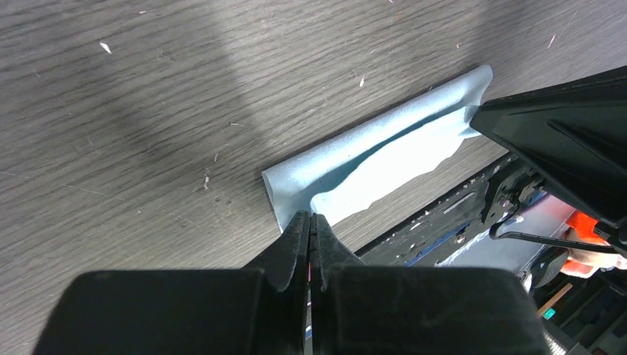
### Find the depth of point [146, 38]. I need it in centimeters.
9

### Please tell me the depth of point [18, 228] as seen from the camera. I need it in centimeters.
10

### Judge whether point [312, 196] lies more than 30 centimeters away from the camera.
nope

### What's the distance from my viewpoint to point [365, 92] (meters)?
0.14

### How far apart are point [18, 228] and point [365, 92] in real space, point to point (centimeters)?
14

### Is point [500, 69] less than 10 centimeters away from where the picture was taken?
nope

